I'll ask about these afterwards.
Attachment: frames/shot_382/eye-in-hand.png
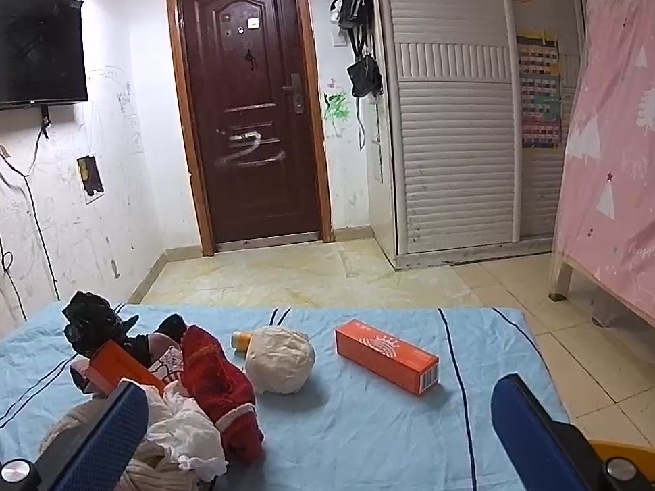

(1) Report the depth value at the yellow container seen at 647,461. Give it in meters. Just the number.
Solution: 0.288
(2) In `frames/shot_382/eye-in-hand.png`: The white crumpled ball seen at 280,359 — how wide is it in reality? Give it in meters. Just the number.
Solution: 0.049
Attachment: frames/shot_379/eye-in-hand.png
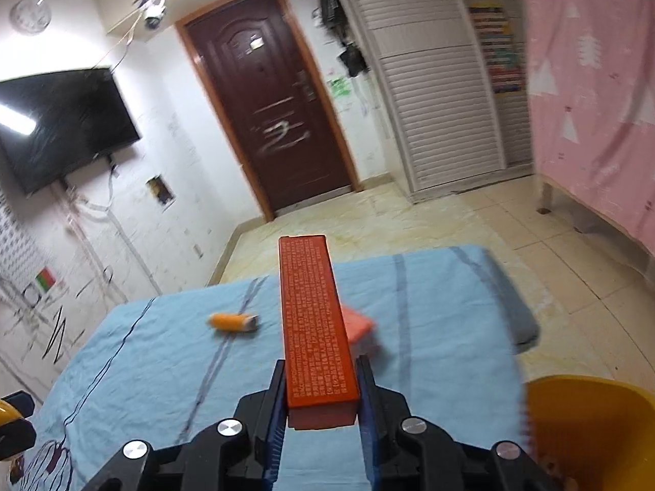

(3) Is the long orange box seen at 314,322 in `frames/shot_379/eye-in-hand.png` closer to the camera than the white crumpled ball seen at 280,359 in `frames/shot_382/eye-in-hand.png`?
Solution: Yes
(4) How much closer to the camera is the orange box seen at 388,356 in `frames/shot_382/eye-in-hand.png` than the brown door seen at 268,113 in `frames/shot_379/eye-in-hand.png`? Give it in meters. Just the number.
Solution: 1.910
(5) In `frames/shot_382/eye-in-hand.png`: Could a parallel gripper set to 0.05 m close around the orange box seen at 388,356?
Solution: Yes
